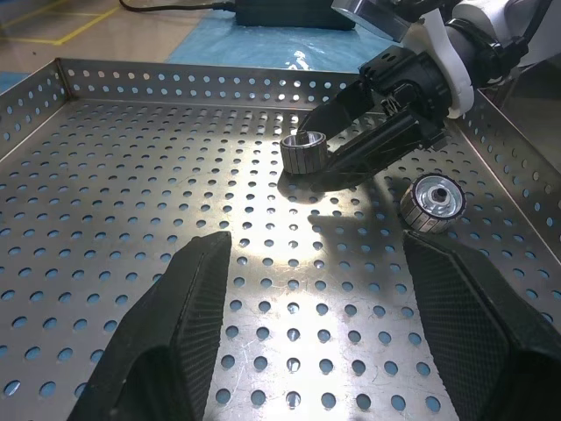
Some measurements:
Q1. Which is further off, the point at <159, 72> or the point at <231, 379>? Use a full sentence.
A1. In terms of distance to the camera, between the point at <159, 72> and the point at <231, 379> the larger belongs to the point at <159, 72>.

Q2. What's the distance to the point at <94, 87> from the camera position? Use a full sentence.
A2. Judging by eye, the point at <94, 87> is 337 mm from the camera.

Q3. Please report the distance between the lens and the point at <438, 120>. Use a full sentence.
A3. Measured from the camera, the point at <438, 120> is 214 mm away.

